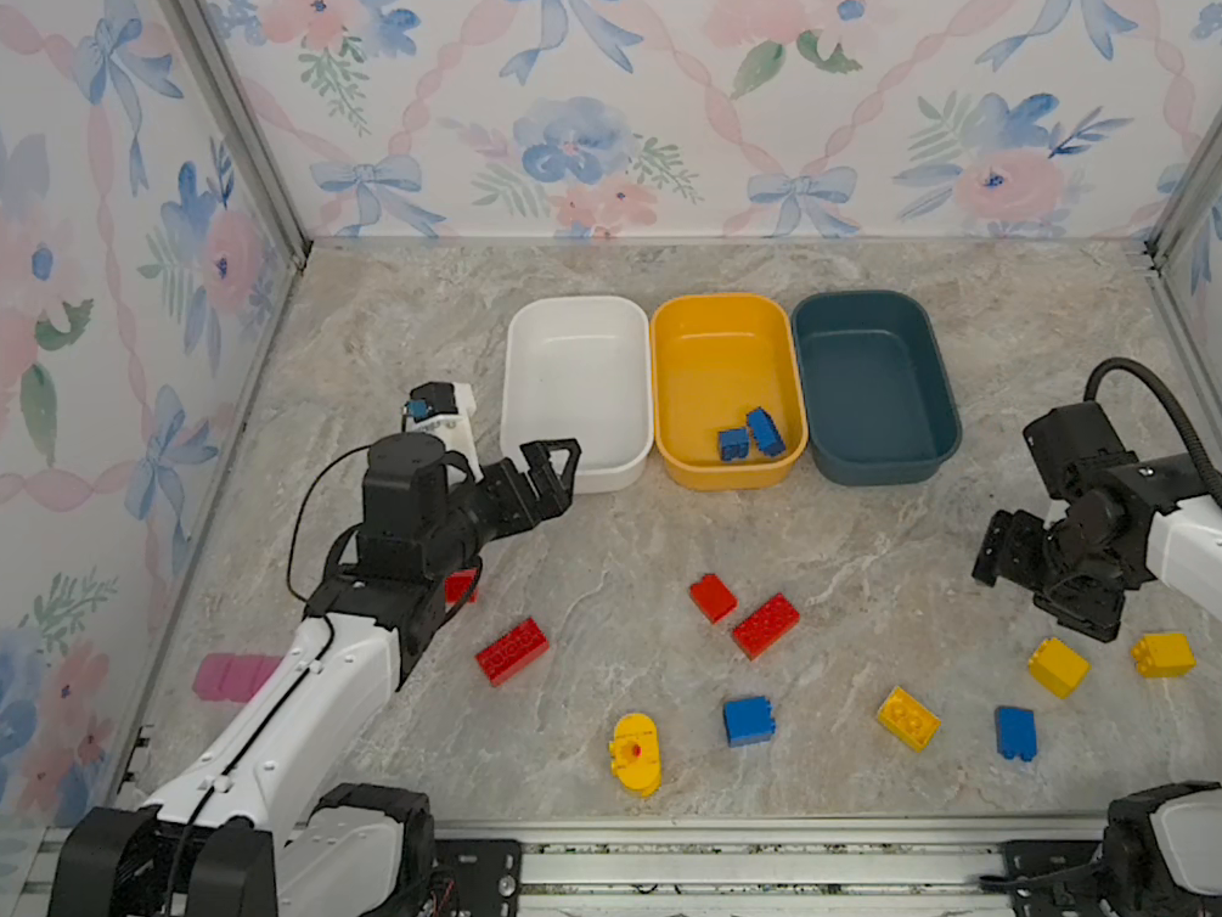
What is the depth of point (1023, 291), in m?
1.190
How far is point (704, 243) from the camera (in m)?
1.233
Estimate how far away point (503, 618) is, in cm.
90.9
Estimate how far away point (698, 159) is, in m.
1.172
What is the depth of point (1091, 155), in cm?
116.0
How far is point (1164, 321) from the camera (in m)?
1.174
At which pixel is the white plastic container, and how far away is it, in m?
(561, 353), 1.142 m
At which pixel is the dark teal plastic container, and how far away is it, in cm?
(880, 400), 106.6 cm
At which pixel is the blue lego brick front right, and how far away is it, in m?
(1015, 725), 0.842 m
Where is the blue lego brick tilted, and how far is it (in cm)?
(767, 438), 100.2 cm
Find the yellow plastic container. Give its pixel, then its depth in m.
(727, 394), 1.060 m
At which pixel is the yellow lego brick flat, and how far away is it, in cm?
(912, 723), 83.2 cm
